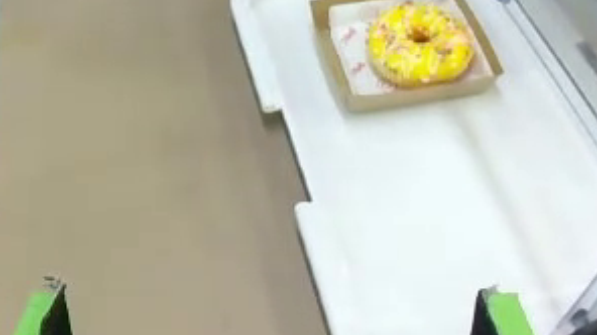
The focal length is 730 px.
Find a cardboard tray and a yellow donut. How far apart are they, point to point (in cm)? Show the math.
Cardboard tray: at (462, 87), depth ≈ 60.4 cm
Yellow donut: at (418, 45), depth ≈ 62.6 cm
Gap across the image ≈ 5.0 cm
Depth gap = 62.6 − 60.4 = 2.2 cm
Distance = √(gap across the image² + depth gap²) = √(5.0² + 2.2²) = 5.5 cm
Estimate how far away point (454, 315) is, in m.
0.480
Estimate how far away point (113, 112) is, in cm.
64.4
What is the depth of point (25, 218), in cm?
57.5
